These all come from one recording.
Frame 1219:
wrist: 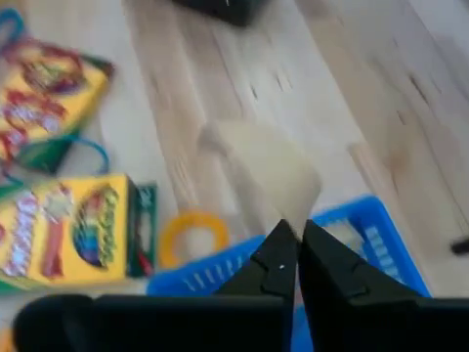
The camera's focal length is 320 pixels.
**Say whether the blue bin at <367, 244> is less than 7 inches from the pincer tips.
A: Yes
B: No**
A

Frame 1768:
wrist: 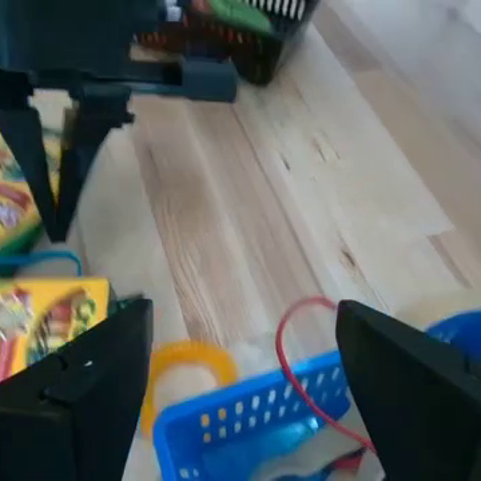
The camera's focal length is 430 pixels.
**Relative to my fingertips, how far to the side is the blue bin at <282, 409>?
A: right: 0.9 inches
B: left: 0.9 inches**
A

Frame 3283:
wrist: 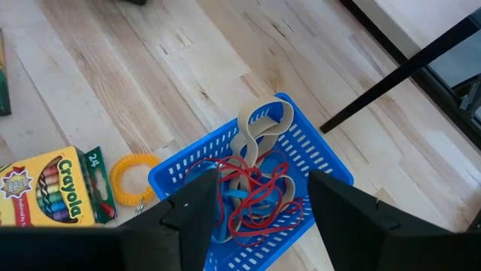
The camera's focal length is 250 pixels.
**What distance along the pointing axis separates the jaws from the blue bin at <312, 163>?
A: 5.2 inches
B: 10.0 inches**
A

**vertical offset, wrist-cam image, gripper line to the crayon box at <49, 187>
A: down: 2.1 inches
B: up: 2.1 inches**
A

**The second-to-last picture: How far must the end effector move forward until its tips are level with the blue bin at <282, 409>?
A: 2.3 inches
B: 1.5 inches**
A

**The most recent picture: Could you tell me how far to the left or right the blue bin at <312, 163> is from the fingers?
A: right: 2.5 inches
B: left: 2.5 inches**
A

